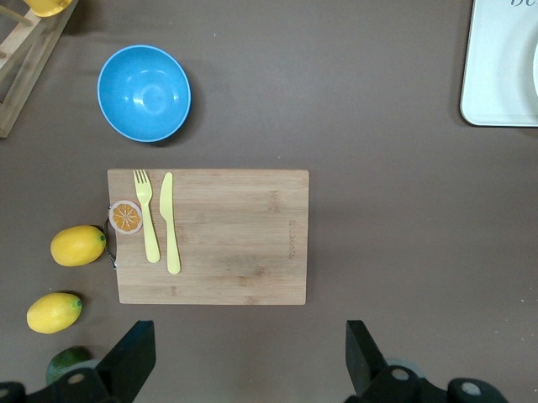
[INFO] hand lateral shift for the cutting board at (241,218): left by 4.0 cm
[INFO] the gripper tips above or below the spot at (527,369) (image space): above
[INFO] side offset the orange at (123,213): left by 23.5 cm
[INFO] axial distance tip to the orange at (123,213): 37.6 cm
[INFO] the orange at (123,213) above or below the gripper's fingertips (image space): above
